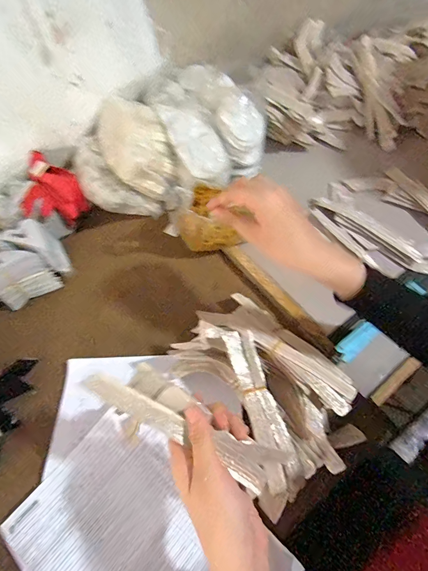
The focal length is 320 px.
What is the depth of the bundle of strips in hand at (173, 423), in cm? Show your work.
Opposite edges: (93, 374), (266, 485)
Real span ≈ 18.5 cm
Span in pixels = √((266 − 93)² + (485 − 374)²) = 206 px
Distance from the camera = focal length × real span ÷ span in pixels = 320 × 18.5 ÷ 206 = 28.7 cm
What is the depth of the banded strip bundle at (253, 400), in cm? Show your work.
Opposite edges: (211, 327), (284, 492)
Real span ≈ 21.8 cm
Span in pixels = √((284 − 211)² + (492 − 327)²) = 180 px
Distance from the camera = focal length × real span ÷ span in pixels = 320 × 21.8 ÷ 180 = 38.8 cm
